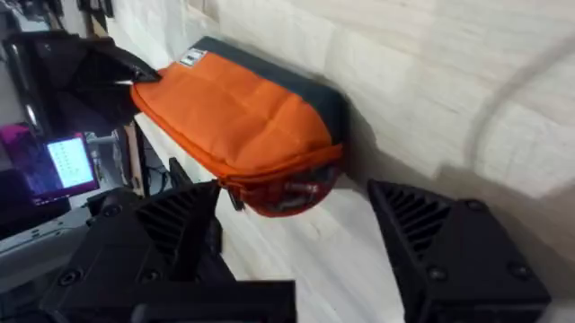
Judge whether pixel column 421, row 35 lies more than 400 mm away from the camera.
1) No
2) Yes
1
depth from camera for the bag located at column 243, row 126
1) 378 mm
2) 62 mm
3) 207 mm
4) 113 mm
3
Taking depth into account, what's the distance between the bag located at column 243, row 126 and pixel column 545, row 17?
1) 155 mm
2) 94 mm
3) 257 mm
1
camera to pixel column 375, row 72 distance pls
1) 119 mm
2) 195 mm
2
